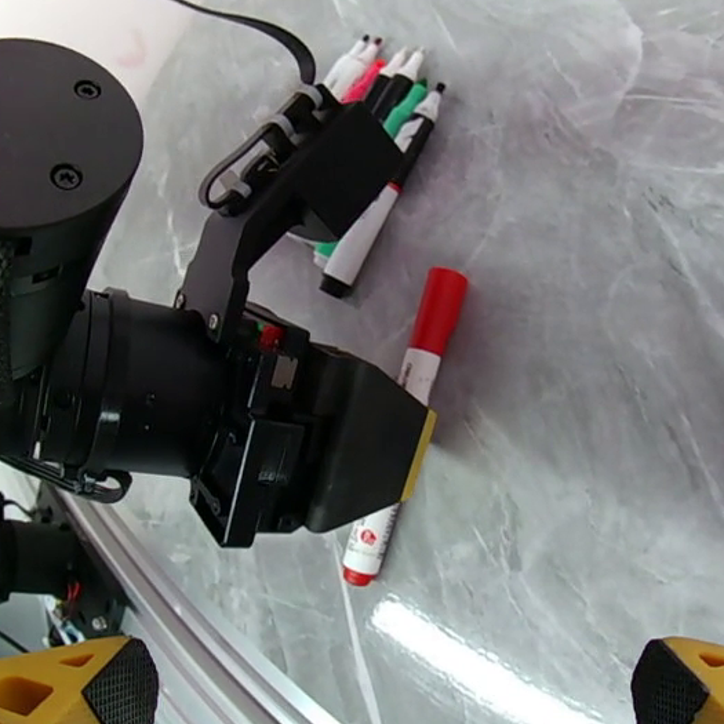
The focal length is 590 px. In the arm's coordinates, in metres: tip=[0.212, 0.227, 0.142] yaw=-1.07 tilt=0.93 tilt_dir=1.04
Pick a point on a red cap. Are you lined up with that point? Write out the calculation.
Red cap: at (447, 287)
Spot straight below the gripper: (605, 605)
Gap right in the image ≈ -0.055 m
Gap up in the image ≈ 0.136 m
Image right, in the arm's axes = (cos(yaw), sin(yaw)) = (cos(-1.07), sin(-1.07)) = (0.480, -0.877)
Image up, in the arm's axes = (-sin(yaw), cos(yaw)) = (0.877, 0.480)
Move = gap right × image right + gap up × image up = -0.055 × (0.480, -0.877) + 0.136 × (0.877, 0.480) = (0.093, 0.114) m
Goal = tip + move = (0.212, 0.227) + (0.093, 0.114) = (0.305, 0.341) m
Distance to move = √(0.093² + 0.114²) = 0.147 m
Lined up (within 0.02 m)? 0.147 ≥ 0.02, so no
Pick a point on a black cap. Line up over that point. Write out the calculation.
Black cap: at (333, 287)
Spot straight below the gripper: (605, 605)
Gap right in the image ≈ -0.120 m
Gap up in the image ≈ 0.155 m
Image right, in the arm's axes = (cos(yaw), sin(yaw)) = (cos(-1.07), sin(-1.07)) = (0.480, -0.877)
Image up, in the arm's axes = (-sin(yaw), cos(yaw)) = (0.877, 0.480)
Move = gap right × image right + gap up × image up = -0.120 × (0.480, -0.877) + 0.155 × (0.877, 0.480) = (0.078, 0.180) m
Goal = tip + move = (0.212, 0.227) + (0.078, 0.180) = (0.290, 0.407) m
Distance to move = √(0.078² + 0.180²) = 0.196 m
Lined up before the move (within 0.02 m)? 0.196 ≥ 0.02, so no
